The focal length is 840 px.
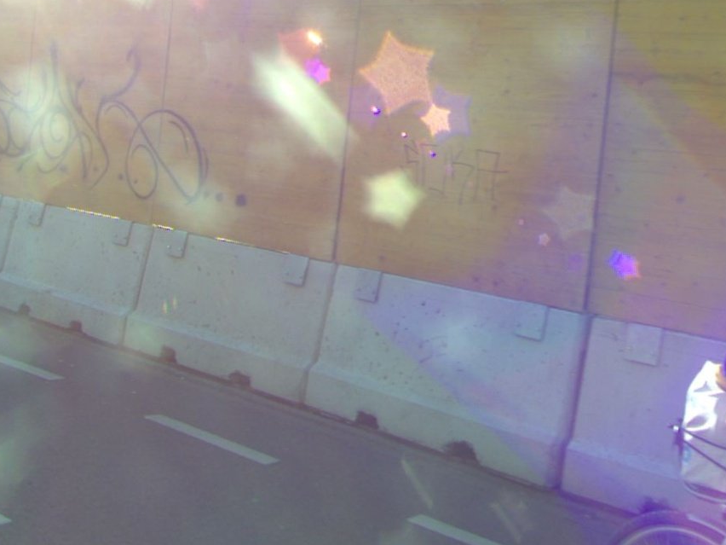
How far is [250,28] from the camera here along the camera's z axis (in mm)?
6588

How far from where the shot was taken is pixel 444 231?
5507 mm

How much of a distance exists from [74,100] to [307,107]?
286 cm

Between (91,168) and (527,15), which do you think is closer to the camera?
(527,15)

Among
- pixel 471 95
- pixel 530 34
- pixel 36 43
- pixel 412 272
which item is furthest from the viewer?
pixel 36 43

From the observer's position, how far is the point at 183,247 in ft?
23.0

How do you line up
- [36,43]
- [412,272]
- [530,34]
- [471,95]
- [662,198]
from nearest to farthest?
[662,198] < [530,34] < [471,95] < [412,272] < [36,43]

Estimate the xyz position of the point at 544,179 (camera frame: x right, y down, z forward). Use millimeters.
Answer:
(1101, -542, 5012)

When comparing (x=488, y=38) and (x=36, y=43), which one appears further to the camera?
(x=36, y=43)

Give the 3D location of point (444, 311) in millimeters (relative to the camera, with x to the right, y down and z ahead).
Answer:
(534, 243, 5470)

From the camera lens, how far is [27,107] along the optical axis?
28.0ft

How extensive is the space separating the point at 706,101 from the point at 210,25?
410cm

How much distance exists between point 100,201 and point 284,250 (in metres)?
2.22

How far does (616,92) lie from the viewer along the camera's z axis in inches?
183

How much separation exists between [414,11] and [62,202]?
13.5 ft

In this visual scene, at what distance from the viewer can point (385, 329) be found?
5.75 m

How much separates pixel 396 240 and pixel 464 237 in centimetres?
55

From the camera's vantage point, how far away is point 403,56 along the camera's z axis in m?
5.66

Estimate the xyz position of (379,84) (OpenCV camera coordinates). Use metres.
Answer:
(0.12, -1.25, 5.82)

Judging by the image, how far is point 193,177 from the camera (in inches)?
277

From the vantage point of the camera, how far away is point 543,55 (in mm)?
4962

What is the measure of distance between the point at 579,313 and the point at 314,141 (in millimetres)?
2417

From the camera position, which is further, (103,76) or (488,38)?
(103,76)
